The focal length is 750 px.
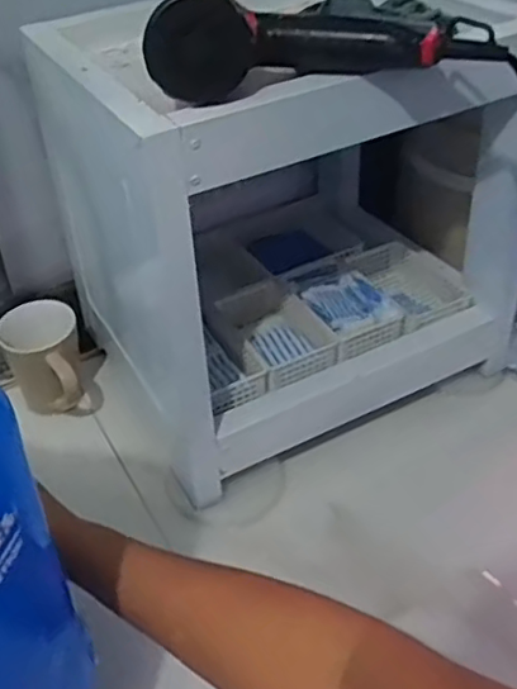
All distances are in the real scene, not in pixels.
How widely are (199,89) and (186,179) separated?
0.193 feet

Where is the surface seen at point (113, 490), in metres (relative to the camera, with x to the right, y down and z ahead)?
(-0.137, 0.136, 0.707)

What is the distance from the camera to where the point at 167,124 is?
463 millimetres

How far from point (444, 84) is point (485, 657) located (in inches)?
16.75

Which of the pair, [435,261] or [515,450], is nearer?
[515,450]

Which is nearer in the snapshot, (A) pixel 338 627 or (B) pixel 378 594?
(A) pixel 338 627

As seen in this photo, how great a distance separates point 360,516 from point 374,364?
5.20 inches

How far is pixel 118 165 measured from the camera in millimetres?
517

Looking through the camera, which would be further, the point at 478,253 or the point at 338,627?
the point at 478,253

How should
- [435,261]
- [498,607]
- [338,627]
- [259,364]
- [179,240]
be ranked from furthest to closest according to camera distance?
1. [435,261]
2. [259,364]
3. [498,607]
4. [179,240]
5. [338,627]

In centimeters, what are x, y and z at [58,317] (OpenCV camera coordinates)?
(-20.3, -2.8, 74.5)

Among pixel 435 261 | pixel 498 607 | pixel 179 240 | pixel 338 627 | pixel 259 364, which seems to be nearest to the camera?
pixel 338 627

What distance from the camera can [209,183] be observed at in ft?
1.617

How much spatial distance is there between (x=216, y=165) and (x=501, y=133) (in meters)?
0.286

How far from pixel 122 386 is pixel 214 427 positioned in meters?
0.163

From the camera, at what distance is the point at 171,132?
458 millimetres

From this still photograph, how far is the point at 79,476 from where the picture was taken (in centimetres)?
72.0

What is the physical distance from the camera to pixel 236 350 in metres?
0.726

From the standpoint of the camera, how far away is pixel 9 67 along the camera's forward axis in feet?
2.265

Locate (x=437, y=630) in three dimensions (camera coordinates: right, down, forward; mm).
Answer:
(136, 219, 618)

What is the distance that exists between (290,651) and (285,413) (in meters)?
0.279

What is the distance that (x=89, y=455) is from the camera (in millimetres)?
741

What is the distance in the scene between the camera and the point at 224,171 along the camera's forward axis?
496mm
